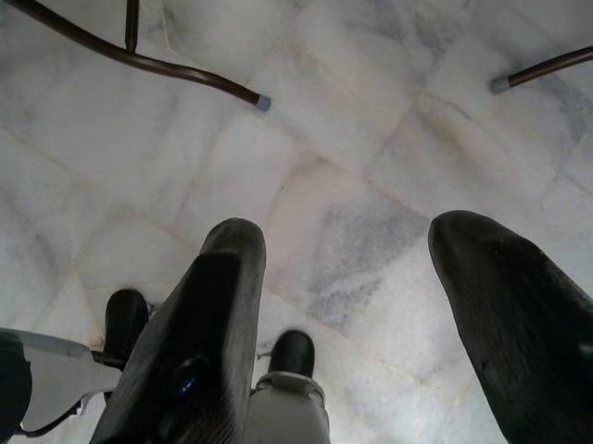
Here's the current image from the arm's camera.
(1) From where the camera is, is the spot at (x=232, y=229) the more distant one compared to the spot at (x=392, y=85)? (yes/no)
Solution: no
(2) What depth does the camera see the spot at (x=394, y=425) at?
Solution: around 24.0 inches
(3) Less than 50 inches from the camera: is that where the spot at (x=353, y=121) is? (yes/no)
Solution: yes
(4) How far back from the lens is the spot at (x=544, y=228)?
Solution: around 25.9 inches
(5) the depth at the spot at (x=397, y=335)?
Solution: around 24.8 inches
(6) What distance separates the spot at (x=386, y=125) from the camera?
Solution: around 26.8 inches
